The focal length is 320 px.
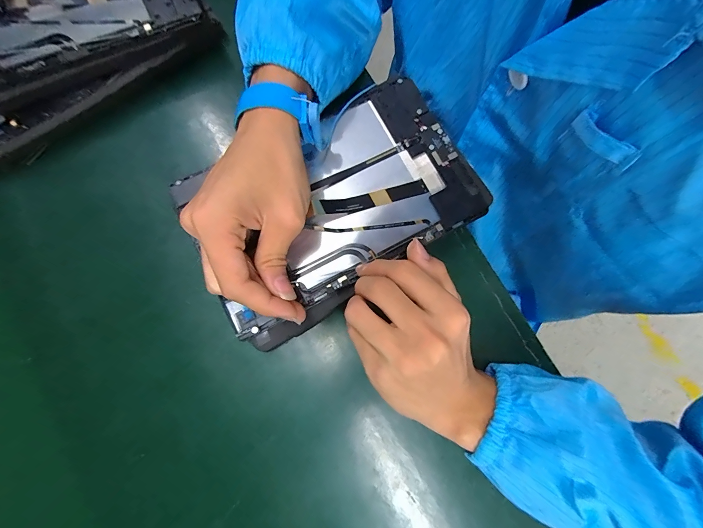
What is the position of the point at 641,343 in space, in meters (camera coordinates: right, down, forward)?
(0.909, 0.251, 1.002)

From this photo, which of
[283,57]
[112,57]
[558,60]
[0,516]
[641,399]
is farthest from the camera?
[641,399]

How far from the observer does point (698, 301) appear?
0.624 ft

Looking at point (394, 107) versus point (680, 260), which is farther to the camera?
point (394, 107)

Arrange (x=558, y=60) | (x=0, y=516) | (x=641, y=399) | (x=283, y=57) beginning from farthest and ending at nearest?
(x=641, y=399) → (x=0, y=516) → (x=283, y=57) → (x=558, y=60)

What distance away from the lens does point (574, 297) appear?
29.6 centimetres

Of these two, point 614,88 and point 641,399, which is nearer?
point 614,88

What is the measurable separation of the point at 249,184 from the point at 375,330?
0.409ft

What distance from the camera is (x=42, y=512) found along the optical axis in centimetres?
35.4

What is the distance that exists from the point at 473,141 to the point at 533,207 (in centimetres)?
8.2

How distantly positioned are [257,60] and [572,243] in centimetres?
28.1

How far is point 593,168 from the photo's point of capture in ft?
0.664

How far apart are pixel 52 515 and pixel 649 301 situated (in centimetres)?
61.8

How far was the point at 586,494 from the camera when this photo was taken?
7.32 inches

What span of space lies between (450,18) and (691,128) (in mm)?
203

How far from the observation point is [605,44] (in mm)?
160

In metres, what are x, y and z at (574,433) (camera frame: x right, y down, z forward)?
(0.141, 0.107, 0.201)

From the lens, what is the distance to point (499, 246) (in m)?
0.394

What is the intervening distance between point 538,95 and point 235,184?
8.19 inches

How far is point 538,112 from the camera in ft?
0.708

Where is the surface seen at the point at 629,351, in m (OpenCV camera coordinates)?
(0.869, 0.275, 0.997)

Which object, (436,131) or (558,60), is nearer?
(558,60)

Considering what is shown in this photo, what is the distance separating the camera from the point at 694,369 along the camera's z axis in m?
1.003
